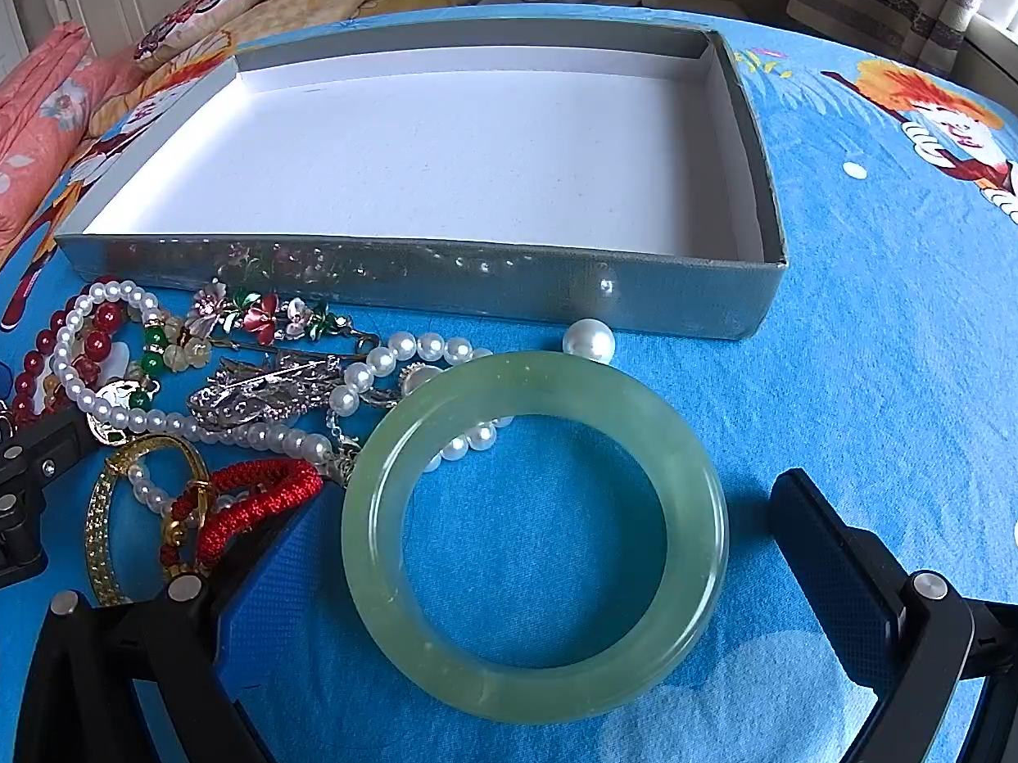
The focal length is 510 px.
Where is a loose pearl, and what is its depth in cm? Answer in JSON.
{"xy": [587, 339], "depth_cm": 12.7}
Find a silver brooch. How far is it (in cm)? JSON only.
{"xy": [262, 392], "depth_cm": 11.7}
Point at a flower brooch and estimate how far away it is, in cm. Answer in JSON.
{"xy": [254, 310], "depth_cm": 13.6}
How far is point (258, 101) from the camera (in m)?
0.241
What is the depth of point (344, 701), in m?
0.083
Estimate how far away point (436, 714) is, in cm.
8.3
